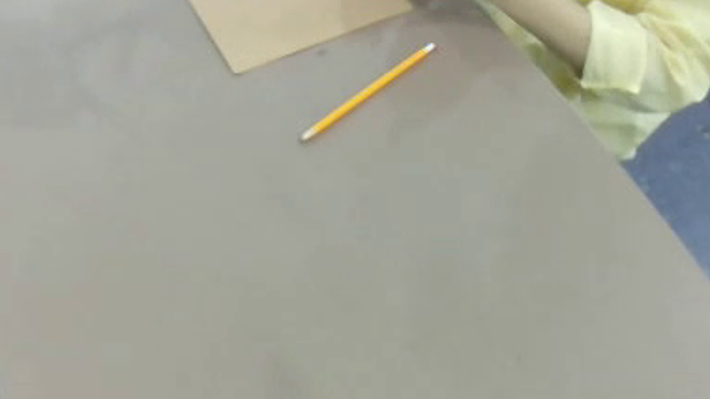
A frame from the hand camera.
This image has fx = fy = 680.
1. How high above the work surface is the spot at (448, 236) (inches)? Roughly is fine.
0
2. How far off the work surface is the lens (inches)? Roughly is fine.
20
